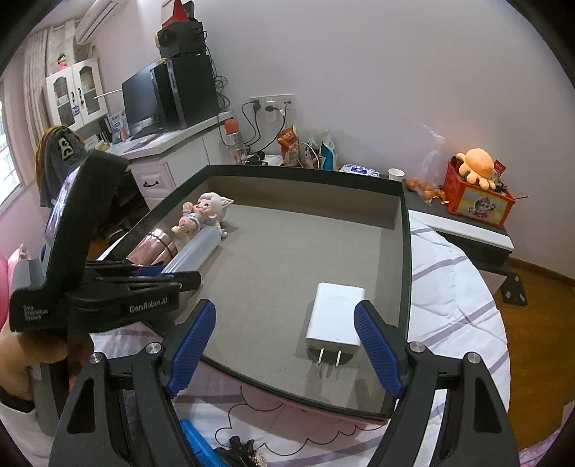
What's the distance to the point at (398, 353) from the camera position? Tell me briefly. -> Depth: 6.8 cm.
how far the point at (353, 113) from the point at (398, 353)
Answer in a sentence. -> The distance is about 105.1 cm.
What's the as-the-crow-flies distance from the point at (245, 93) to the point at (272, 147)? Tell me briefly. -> Best guess: 35.2 cm.
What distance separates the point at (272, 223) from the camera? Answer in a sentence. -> I'd estimate 27.6 cm.
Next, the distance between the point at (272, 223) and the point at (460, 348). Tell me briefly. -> Around 25.1 cm.
